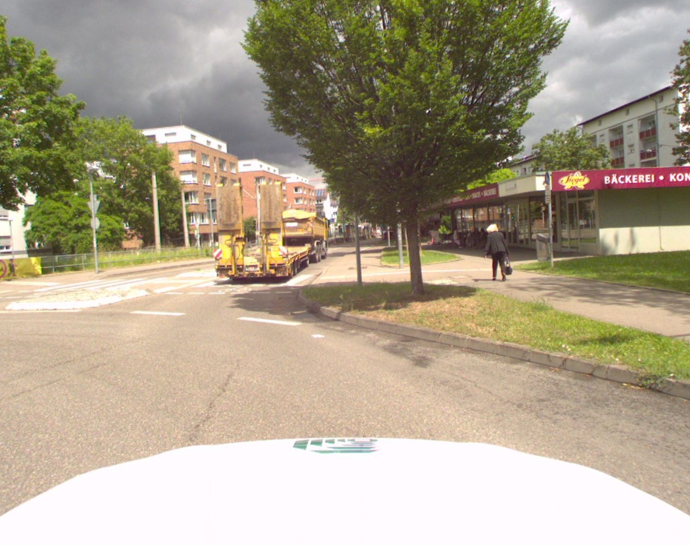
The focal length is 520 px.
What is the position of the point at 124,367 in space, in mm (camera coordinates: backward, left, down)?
(-6891, 2932, 1231)

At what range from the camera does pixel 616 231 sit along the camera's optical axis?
69.1 feet

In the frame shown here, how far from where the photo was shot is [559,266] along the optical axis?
16.1 metres

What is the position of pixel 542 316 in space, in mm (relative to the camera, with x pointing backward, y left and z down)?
(-8345, -3069, 662)

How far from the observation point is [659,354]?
5.75m

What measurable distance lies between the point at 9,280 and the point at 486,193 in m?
22.6

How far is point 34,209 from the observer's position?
1684 inches

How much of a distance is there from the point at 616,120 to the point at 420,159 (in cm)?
8021

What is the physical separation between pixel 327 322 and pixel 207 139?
7414 centimetres

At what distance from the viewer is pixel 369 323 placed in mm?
9229

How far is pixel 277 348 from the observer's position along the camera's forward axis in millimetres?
7776

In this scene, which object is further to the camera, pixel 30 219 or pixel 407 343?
pixel 30 219

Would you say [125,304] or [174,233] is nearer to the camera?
[125,304]

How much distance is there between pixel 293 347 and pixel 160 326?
3.62 metres

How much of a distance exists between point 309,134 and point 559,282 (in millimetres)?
7164

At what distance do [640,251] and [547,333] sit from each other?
14.7 meters

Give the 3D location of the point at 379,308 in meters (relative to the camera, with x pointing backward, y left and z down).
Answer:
(-10.04, -0.63, 0.66)

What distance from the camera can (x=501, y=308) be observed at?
30.7 feet

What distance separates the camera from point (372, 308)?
10182 millimetres

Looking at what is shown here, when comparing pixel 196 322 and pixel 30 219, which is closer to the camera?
pixel 196 322

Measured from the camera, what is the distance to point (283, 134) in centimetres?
1069

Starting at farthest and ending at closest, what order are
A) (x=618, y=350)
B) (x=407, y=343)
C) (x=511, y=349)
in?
(x=407, y=343)
(x=511, y=349)
(x=618, y=350)

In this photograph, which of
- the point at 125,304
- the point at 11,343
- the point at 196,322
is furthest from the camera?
the point at 125,304
